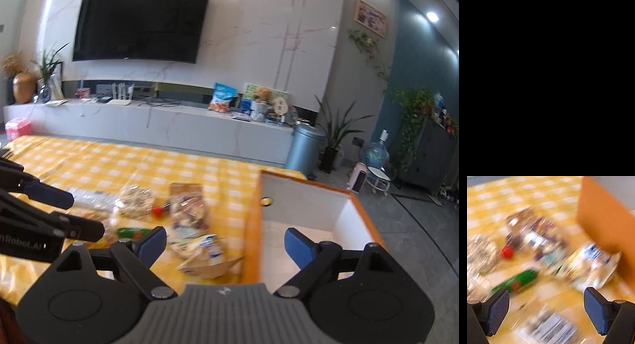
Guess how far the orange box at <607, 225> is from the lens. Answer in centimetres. 36.4
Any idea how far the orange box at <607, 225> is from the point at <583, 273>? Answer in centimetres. 10.2
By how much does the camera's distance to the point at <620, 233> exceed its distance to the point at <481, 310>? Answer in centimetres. 22.9
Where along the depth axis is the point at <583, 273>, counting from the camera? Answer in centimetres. 31.7
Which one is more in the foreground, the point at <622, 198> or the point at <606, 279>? point at <606, 279>
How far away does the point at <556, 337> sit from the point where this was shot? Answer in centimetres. 26.1
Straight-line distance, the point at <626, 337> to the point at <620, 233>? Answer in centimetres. 28.3
